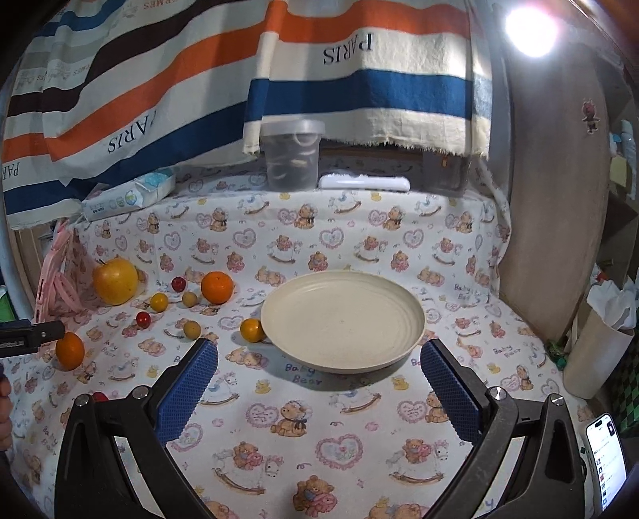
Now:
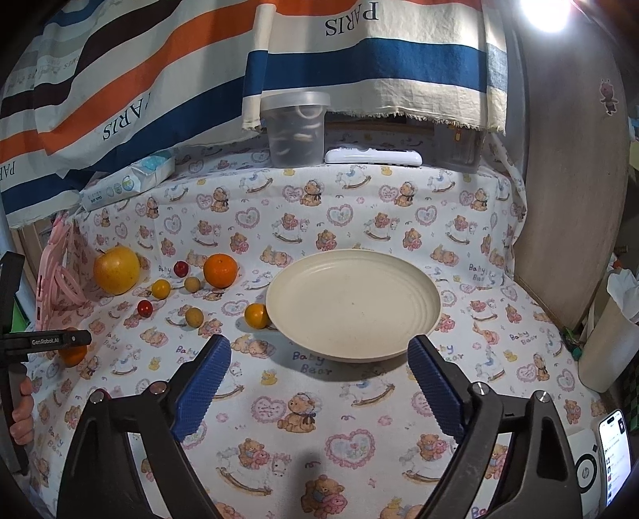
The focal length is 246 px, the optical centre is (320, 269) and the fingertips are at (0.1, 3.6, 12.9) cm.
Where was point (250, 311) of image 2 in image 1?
[245, 325]
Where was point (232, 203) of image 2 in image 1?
[230, 223]
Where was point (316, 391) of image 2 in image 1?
[307, 400]
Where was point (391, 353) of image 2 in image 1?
[378, 364]
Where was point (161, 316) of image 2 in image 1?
[159, 328]
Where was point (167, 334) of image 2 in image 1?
[165, 345]
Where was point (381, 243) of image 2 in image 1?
[370, 265]
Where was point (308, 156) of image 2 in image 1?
[303, 181]
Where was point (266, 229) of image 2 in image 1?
[261, 250]
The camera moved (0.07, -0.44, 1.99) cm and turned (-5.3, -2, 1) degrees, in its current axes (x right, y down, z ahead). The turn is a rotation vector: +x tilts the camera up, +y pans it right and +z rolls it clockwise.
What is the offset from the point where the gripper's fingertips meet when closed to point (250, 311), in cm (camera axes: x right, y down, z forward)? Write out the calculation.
In image 1: (245, 325)
Lens distortion: small
With the camera's turn undone = (245, 325) rotated by (5.3, 2, -1) degrees = (256, 302)
Shift in y = 302 − 311 = -9 px, too small to triangulate
Depth ≈ 25.0 cm
Right of the camera ≈ -7.4 cm
Down from the camera ≈ 4.4 cm
Offset = (right, down, depth) − fingertips = (-7.4, 4.4, 25.0) − (0.1, 3.6, 12.9) = (-7.5, 0.8, 12.1) cm
If I closed now, would that point be between the fingertips? no
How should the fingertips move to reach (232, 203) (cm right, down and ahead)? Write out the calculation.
In image 1: (230, 223)
Lens distortion: small
With the camera's turn undone = (230, 223) rotated by (5.3, 2, -1) degrees = (237, 201)
Shift in x = 237 − 232 = 5 px, too small to triangulate
Depth ≈ 32.7 cm
Right of the camera ≈ -12.6 cm
Down from the camera ≈ -9.5 cm
Offset = (right, down, depth) − fingertips = (-12.6, -9.5, 32.7) − (0.1, 3.6, 12.9) = (-12.7, -13.1, 19.8) cm
If I closed now, would that point be between the fingertips? no
